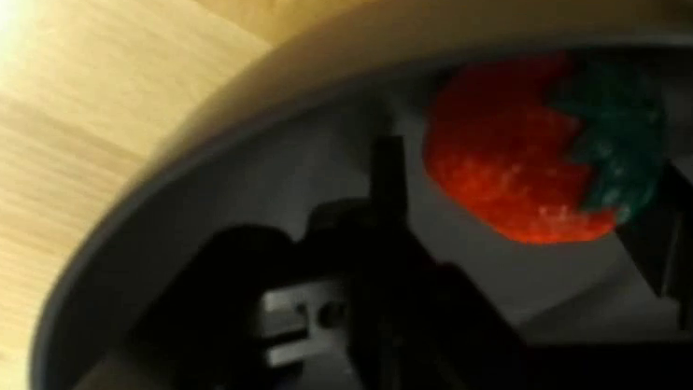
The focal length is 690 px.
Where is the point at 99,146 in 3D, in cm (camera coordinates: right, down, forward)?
(-6.0, -1.2, 17.4)

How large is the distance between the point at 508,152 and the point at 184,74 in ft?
0.255

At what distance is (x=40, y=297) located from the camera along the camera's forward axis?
0.683 ft

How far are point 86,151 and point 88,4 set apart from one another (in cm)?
3.9

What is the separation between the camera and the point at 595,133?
128 millimetres

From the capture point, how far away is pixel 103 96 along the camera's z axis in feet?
0.542

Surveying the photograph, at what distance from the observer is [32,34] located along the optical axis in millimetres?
156

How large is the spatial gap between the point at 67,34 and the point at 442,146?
3.40 inches

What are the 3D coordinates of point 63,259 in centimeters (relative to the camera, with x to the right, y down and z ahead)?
(-7.8, 1.8, 19.9)

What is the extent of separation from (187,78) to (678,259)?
11.3 centimetres

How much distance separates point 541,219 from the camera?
0.444 ft

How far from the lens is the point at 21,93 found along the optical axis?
0.541 feet

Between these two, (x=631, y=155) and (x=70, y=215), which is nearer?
(x=631, y=155)

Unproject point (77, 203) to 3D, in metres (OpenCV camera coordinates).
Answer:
(-0.069, 0.002, 0.185)

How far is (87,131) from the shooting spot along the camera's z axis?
171 millimetres

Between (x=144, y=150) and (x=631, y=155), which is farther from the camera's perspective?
(x=144, y=150)

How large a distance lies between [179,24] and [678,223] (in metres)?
0.112

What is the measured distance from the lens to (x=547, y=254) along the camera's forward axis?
0.198 metres

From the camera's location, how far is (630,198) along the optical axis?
133 mm

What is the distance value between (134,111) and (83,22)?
2.4cm

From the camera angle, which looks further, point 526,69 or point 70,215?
point 70,215
